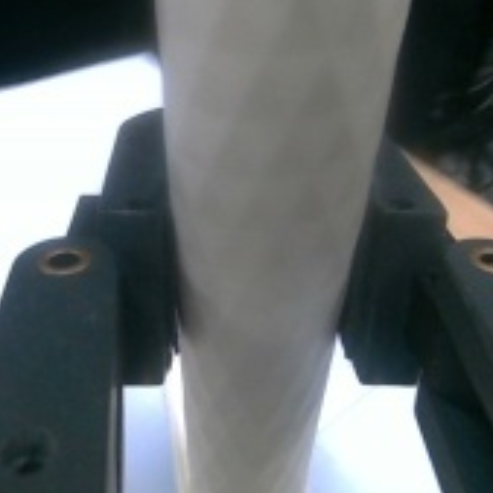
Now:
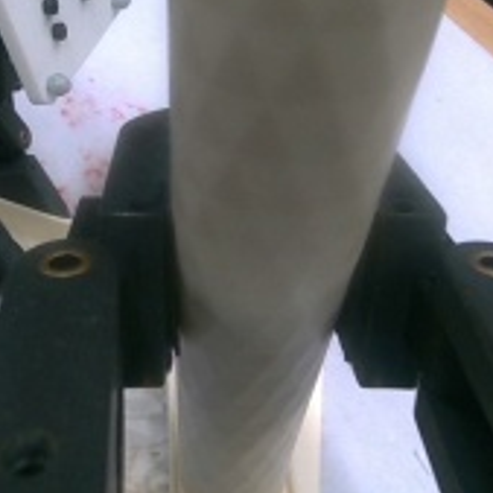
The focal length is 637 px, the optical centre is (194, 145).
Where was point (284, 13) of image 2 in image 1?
moved
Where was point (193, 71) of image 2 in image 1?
moved
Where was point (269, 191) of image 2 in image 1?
moved
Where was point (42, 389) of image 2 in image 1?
on the gripper
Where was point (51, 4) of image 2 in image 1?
out of view
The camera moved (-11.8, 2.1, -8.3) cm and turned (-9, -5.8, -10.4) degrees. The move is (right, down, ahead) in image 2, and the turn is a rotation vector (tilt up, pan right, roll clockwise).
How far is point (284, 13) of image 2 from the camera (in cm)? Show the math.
In image 1: it moved, so can't triangulate
Depth by eye ≈ 5.2 cm
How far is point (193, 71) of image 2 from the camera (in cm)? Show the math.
In image 1: it moved, so can't triangulate
Depth by eye ≈ 6.0 cm
